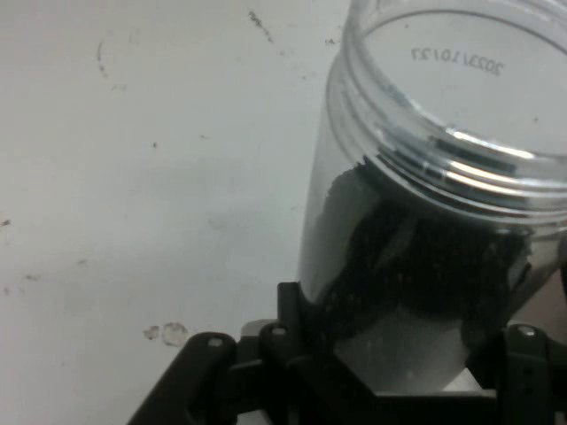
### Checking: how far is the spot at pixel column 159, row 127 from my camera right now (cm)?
Roughly 33.4 cm

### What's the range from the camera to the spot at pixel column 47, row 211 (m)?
Roughly 0.298 m

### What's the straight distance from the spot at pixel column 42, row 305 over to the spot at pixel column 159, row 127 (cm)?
Roughly 12.7 cm

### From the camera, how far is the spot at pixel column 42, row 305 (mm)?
Roughly 266 mm

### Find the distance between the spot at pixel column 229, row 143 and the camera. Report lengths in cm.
Roughly 32.7 cm

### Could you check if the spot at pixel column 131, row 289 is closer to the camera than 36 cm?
Yes

